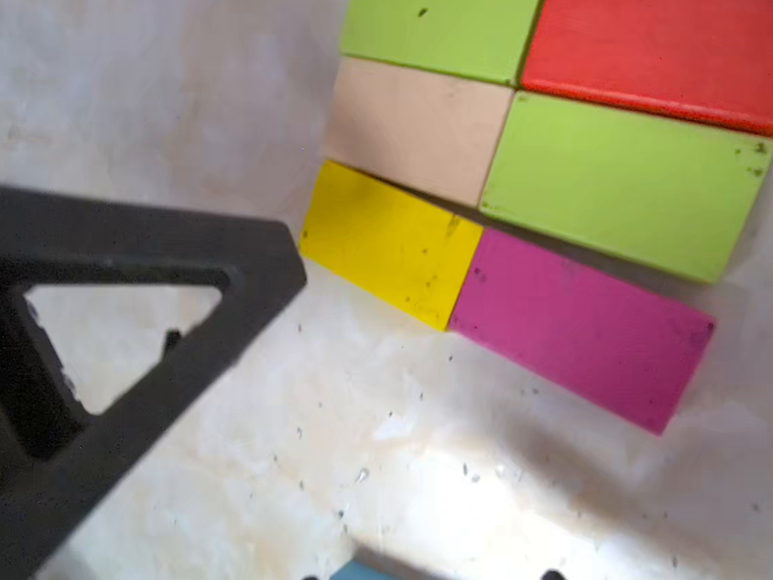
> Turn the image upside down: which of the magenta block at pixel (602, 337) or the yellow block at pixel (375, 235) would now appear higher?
the magenta block
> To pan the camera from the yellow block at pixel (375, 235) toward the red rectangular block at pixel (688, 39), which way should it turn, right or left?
right
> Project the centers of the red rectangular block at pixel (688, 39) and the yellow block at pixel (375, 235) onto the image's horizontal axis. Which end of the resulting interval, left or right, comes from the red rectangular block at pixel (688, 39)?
right
